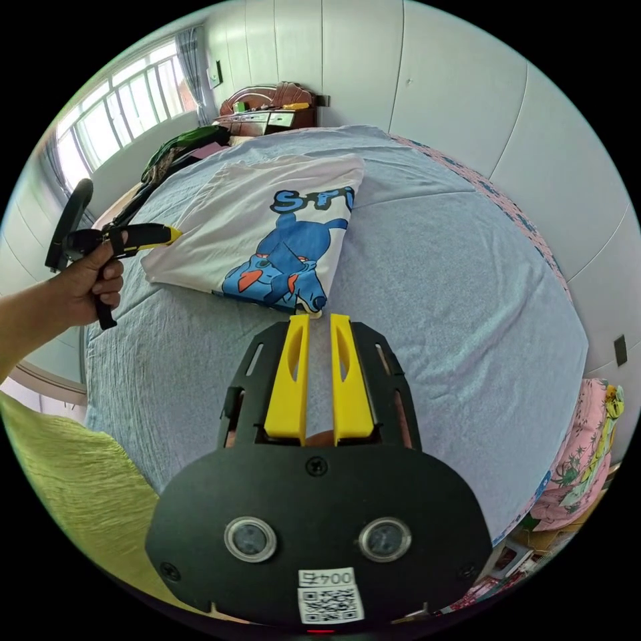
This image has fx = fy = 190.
Assess if the point at (317, 394) is at a larger distance from the camera than the point at (262, 326).
No.

What is the depth value of the point at (197, 375)? No need to be exact. Don't use digits.
Eighteen centimetres.

Order the point at (233, 358) and the point at (445, 291) by distance to the camera: which is closest?
The point at (233, 358).

The point at (161, 340) is less than 48 centimetres from camera, true?
Yes.

what is distance of the point at (427, 414) to the camera
No need to be exact. Don't use digits.
Sixteen centimetres.

distance the point at (197, 375) and the point at (161, 340)
No need to be exact. Don't use digits.
Eight centimetres.

